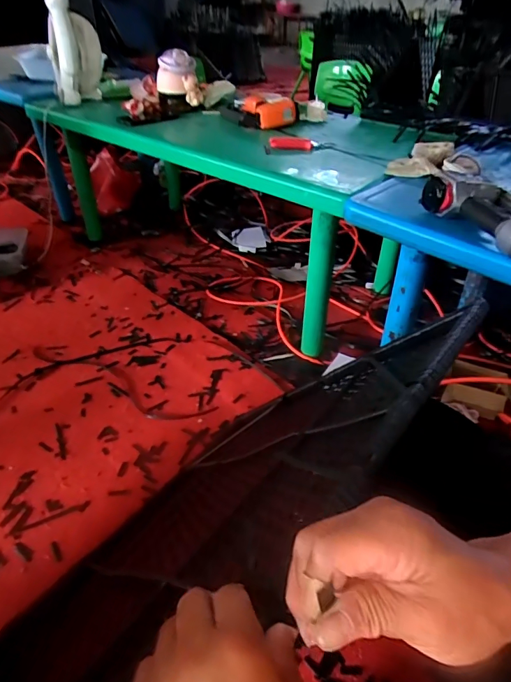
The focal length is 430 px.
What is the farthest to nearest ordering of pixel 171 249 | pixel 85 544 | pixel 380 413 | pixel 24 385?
1. pixel 171 249
2. pixel 24 385
3. pixel 85 544
4. pixel 380 413

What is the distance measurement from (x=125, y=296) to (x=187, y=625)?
126.7cm

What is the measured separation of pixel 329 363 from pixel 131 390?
51.8cm

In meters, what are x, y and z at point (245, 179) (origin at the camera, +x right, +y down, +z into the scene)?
(-0.022, -0.349, 0.942)

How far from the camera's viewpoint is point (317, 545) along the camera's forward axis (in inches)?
7.96

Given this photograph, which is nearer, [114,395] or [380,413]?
[380,413]

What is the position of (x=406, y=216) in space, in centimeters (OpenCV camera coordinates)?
(25.1, -20.7, 72.0)

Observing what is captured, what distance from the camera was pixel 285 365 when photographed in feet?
3.751

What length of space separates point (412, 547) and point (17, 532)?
852 millimetres

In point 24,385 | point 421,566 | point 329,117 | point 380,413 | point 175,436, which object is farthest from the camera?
point 329,117

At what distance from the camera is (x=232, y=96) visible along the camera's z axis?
1358 millimetres

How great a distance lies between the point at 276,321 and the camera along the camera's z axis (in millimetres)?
1280

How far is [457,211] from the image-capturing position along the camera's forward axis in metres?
0.685

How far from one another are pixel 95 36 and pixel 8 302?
863 mm

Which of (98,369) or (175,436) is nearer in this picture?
(175,436)

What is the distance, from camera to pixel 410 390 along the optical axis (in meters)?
0.409

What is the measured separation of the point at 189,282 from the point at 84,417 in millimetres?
630

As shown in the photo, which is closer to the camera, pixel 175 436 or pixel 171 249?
pixel 175 436

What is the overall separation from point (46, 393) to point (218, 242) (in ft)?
2.883

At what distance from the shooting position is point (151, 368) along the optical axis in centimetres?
115.5

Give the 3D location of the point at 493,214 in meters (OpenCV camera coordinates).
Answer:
(0.357, -0.189, 0.650)

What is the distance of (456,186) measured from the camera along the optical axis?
2.174 feet

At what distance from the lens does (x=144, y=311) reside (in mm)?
1340
